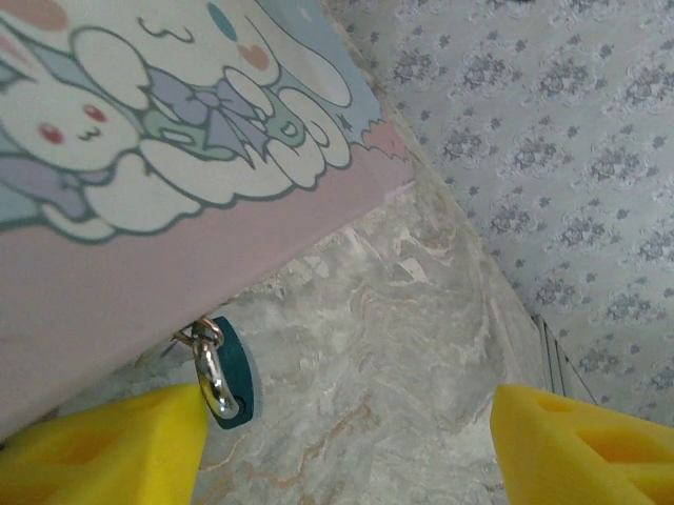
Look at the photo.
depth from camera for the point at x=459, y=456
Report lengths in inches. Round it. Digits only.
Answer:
9
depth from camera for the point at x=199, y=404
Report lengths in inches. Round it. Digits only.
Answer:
4
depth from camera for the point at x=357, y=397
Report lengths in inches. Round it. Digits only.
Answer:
7
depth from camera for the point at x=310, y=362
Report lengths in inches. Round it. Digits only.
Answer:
7
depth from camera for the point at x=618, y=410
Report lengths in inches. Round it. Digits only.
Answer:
22
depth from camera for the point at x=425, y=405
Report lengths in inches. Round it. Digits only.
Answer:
9
